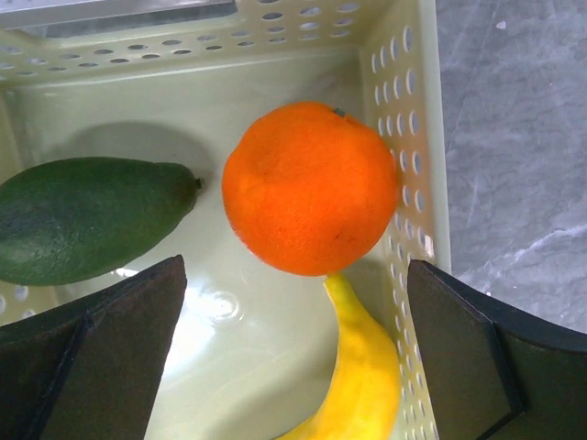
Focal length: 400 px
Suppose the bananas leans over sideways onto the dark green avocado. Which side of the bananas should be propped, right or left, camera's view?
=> left
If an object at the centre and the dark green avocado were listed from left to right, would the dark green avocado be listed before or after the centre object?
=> before
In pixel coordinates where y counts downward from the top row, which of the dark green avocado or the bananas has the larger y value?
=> the bananas
